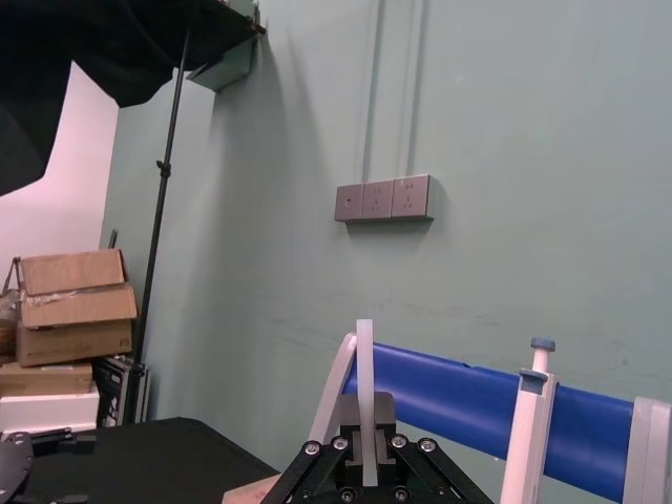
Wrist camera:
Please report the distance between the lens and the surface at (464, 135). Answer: 83.8 centimeters.
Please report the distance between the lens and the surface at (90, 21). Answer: 109.7 centimeters.
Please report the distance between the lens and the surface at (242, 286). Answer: 134.5 centimeters.
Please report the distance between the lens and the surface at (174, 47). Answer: 122.0 centimeters.
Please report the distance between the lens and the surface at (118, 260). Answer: 180.1 centimeters.
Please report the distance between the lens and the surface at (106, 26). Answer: 111.0 centimeters.
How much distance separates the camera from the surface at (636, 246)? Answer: 61.3 centimeters.
